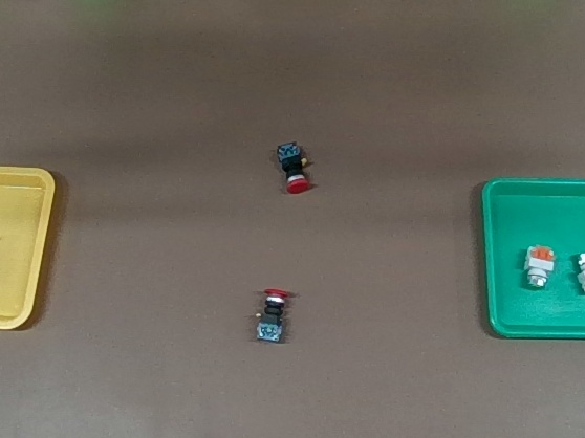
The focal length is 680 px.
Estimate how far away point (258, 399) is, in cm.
101.9
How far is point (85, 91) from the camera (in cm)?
120.6
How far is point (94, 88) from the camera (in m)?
1.21
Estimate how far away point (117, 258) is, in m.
1.10
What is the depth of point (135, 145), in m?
1.17
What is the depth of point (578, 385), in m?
1.01
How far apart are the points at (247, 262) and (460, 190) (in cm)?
36.7
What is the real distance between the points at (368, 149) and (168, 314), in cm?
42.5
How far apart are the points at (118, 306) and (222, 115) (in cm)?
36.3
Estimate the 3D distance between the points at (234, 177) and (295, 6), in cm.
34.2
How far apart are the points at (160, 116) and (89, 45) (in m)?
0.20
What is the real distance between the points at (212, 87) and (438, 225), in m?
0.46
